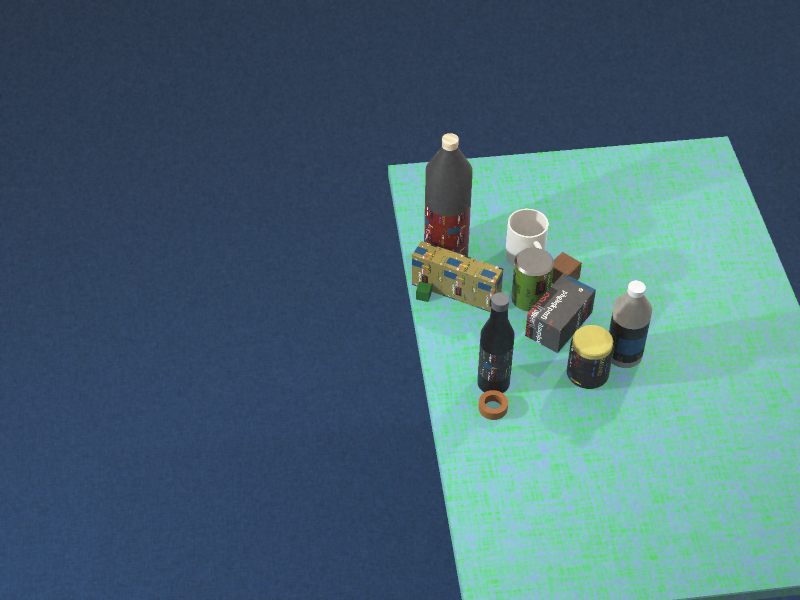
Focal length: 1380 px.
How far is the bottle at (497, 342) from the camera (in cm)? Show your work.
Physical size ≈ 6.0 cm
Endpoints: (480, 341), (513, 343)
Size in pixels = √((513 − 480)² + (343 − 341)²) = 33 px
Depth = focal length × physical size ÷ size in pixels = 1380 × 6.0 ÷ 33 = 250.9 cm
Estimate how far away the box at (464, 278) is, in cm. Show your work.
Physical size ≈ 18.0 cm
Endpoints: (412, 261), (500, 291)
Size in pixels = √((500 − 412)² + (291 − 261)²) = 93 px
Depth = focal length × physical size ÷ size in pixels = 1380 × 18.0 ÷ 93 = 267.1 cm
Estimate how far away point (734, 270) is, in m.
2.720
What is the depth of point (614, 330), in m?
2.502
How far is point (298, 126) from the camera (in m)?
4.171
